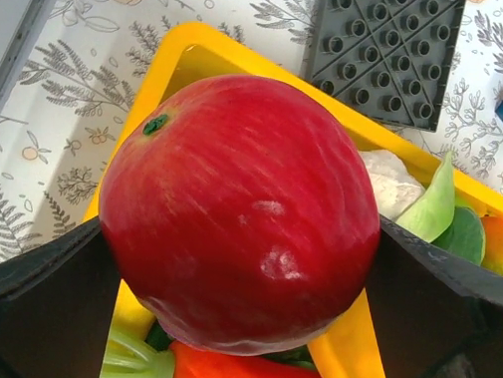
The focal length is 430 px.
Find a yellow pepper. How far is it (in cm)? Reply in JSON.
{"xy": [344, 349], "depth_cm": 20.7}
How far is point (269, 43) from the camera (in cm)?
30.7
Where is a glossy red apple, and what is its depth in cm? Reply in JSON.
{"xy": [238, 210], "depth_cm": 9.7}
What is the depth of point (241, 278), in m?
0.098
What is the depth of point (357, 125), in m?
0.272
